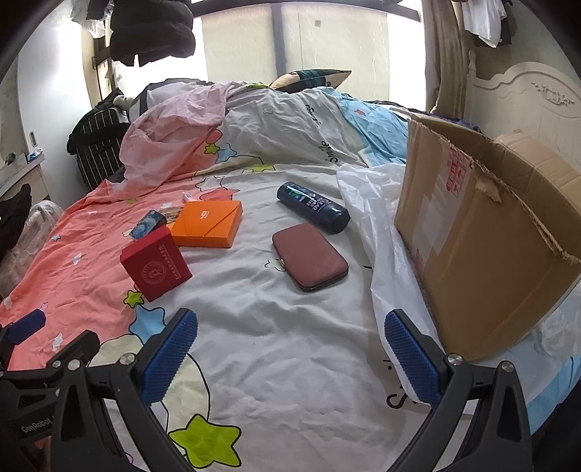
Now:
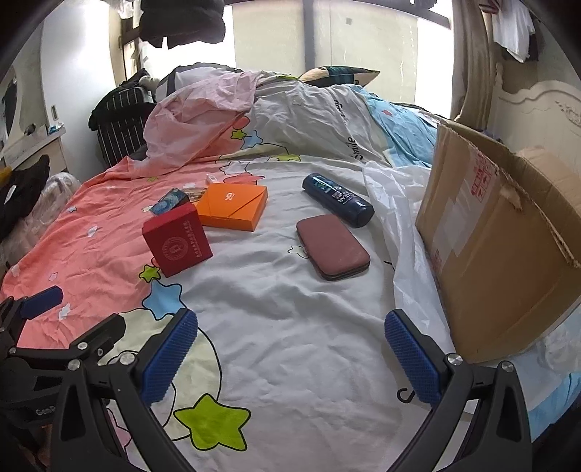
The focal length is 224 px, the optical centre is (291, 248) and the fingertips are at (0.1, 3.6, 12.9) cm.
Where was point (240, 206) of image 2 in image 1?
[215, 223]
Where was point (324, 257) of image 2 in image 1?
[301, 268]
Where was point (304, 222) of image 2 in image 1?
[280, 234]
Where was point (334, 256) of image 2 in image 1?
[311, 267]
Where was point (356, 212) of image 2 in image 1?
[332, 218]
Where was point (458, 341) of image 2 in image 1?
[447, 343]
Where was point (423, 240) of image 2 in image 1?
[403, 240]
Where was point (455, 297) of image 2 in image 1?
[440, 298]
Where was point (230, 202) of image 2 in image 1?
[204, 220]
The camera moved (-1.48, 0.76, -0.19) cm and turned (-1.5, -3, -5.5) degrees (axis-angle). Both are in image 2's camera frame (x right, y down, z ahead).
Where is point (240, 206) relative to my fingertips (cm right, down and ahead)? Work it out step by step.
Same point in image 1: (215, 223)
Lens distortion: small
With the camera's turn undone = (215, 223) rotated by (1.5, 3, 5.5) degrees = (231, 211)
Disparity in x = 231 − 240 = -9 px, too small to triangulate
Depth by eye ≈ 30.6 cm
Right of the camera ≈ -7.1 cm
Down from the camera ≈ -5.9 cm
Offset = (right, down, depth) − fingertips = (-7.1, -5.9, 30.6) − (0.1, 3.6, 12.9) = (-7.2, -9.5, 17.7) cm
Is that point where the fingertips would close? no
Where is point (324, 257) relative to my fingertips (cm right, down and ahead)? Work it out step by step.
Same point in image 1: (301, 268)
Lens distortion: small
With the camera's turn undone = (301, 268) rotated by (1.5, 3, 5.5) degrees = (311, 264)
Disparity in x = 311 − 324 = -13 px
Pixels from centre = 311 − 291 = 20 px
Depth = (focal length × move right − pixels from centre × move ahead) / disparity = (224 × (-1.48) − 20 × (-0.19)) / (-13) = (-331.52 − (-3.8)) / (-13) = -327.72 / (-13) = 25.2 cm
Right of the camera = (x − centre x) × depth / focal length = (324 − 291) × 25.2 / 224 = 3.7 cm
Down from the camera = (y − centre y) × depth / focal length = (257 − 248) × 25.2 / 224 = 1.0 cm
Offset = (right, down, depth) − fingertips = (3.7, 1.0, 25.2) − (0.1, 3.6, 12.9) = (3.6, -2.6, 12.3) cm
Is that point where the fingertips would close? no
